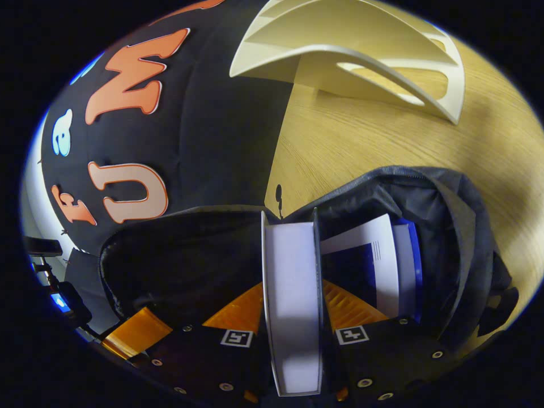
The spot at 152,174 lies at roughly 484 millimetres from the camera.
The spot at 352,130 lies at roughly 224 millimetres from the camera.
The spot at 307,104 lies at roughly 359 millimetres from the camera.
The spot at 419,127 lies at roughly 117 millimetres from the camera.
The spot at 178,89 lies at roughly 343 millimetres from the camera.
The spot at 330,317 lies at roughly 81 millimetres from the camera.
